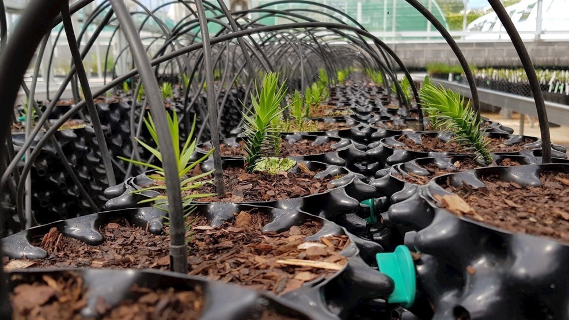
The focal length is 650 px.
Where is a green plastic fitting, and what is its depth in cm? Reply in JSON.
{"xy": [399, 274], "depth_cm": 48.6}
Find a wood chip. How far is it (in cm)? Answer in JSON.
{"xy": [309, 264], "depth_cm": 42.8}
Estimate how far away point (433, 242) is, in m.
0.431
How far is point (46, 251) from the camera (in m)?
0.488
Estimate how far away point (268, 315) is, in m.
0.323
